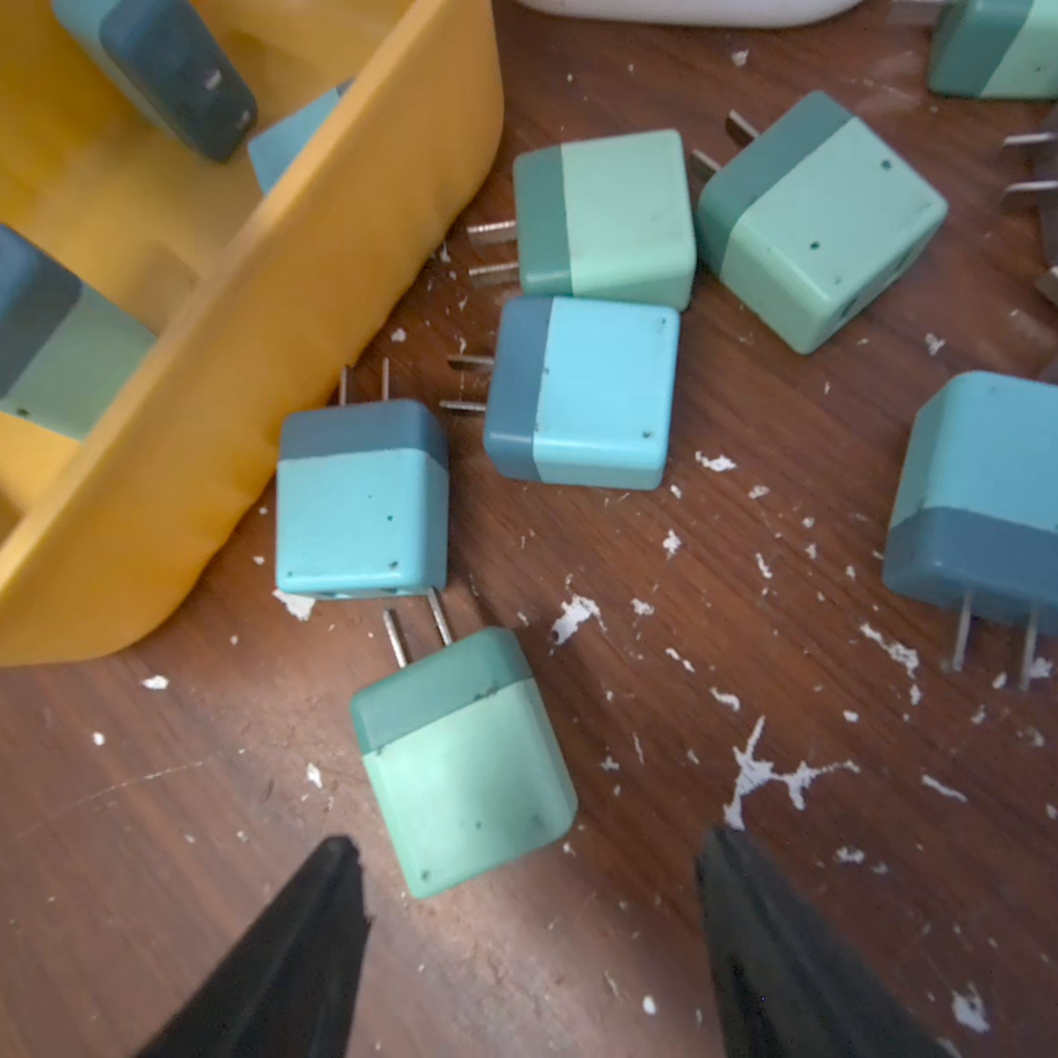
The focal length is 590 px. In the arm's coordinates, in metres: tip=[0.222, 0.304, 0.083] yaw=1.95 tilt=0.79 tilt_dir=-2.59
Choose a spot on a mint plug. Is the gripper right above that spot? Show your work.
Mint plug: pixel (465, 761)
Going straight down, the gripper lands at: (543, 833)
Error right in the picture: about -0.017 m
Error up in the picture: about 0.013 m
Picture right, in the arm's axes = (cos(yaw), sin(yaw)) = (cos(1.95), sin(1.95)) = (-0.370, 0.929)
Picture up, in the arm's axes = (-sin(yaw), cos(yaw)) = (-0.929, -0.370)
Move = error right * picture right + error up * picture up = -0.017 * (-0.370, 0.929) + 0.013 * (-0.929, -0.370) = (-0.006, -0.021) m
New position = tip + move = (0.222, 0.304) + (-0.006, -0.021) = (0.216, 0.283) m
Length of the move = sqrt((-0.006)^2 + (-0.021)^2) = 0.022 m
Lined up (within 0.02 m)? 0.022 >= 0.02, so no
